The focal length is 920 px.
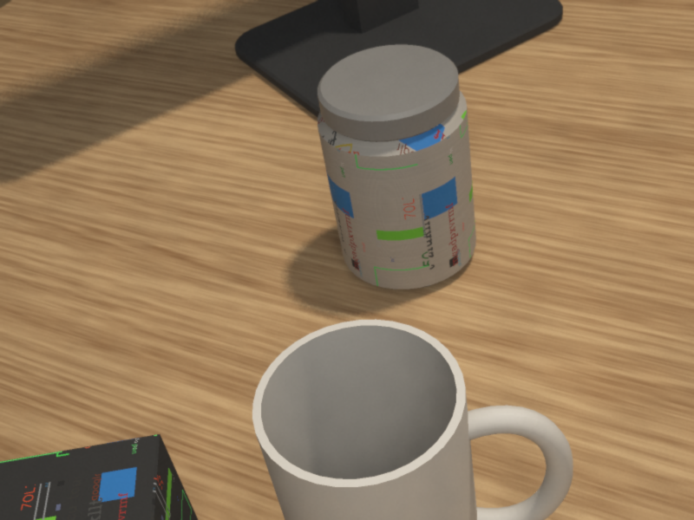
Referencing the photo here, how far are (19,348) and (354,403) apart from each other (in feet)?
0.780

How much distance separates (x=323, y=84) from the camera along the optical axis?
0.462m

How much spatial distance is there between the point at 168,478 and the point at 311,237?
229mm

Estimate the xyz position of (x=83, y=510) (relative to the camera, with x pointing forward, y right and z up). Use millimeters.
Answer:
(329, -94, -89)

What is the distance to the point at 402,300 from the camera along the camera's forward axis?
0.503 m

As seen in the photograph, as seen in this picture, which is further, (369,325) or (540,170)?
(540,170)

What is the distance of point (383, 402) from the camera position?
0.372 meters

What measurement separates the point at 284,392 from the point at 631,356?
0.195 m

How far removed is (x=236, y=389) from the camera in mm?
472

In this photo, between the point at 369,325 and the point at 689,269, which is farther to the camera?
the point at 689,269

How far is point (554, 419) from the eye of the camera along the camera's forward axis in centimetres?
42.9

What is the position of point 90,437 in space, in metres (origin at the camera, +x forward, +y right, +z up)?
(0.462, -0.128, -0.089)

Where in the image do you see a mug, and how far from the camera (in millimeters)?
(384, 423), 380 millimeters

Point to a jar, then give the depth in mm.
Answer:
(398, 165), 446 mm

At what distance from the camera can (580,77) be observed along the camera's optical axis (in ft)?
2.109

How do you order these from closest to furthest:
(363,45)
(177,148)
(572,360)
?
(572,360), (177,148), (363,45)

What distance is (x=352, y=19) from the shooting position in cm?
71.8

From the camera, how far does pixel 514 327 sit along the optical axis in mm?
476

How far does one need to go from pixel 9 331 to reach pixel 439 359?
0.303 meters
